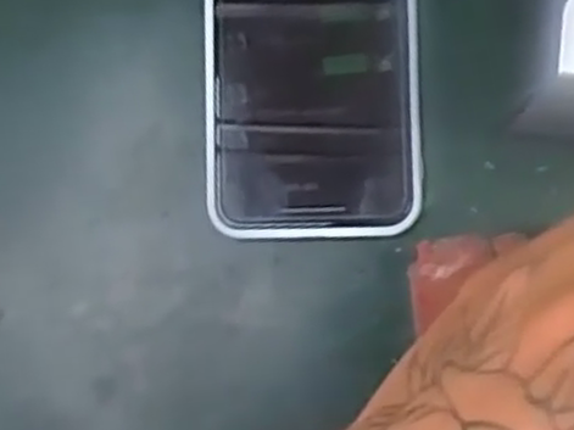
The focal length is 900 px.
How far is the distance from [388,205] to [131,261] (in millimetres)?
94

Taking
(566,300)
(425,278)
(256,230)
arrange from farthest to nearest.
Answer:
(256,230) → (425,278) → (566,300)

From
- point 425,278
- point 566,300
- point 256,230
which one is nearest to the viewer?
point 566,300

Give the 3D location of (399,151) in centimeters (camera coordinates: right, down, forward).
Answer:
(3.8, -2.2, 31.1)

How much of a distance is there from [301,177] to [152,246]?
0.195 feet

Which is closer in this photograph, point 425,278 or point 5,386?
point 425,278

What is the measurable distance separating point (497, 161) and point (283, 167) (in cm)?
7.7

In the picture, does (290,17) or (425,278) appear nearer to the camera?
(425,278)

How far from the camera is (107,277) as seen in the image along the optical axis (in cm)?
32.4

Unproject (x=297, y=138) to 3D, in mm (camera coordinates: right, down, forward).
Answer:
(4, -27, 316)

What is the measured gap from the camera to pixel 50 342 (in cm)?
31.9

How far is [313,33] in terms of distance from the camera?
12.58 inches

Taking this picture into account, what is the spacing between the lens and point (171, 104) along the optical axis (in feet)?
1.058

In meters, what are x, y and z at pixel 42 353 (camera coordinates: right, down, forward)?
(-0.087, 0.049, 0.318)

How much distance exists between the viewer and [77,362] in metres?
0.317

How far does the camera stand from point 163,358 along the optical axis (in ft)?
1.043

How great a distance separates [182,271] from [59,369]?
55 millimetres

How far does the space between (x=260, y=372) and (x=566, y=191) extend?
4.93 inches

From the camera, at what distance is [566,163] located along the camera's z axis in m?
0.320

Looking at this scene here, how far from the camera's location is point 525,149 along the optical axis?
32.2 centimetres

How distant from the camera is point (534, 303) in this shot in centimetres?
21.9

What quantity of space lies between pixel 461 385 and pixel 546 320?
2.6cm
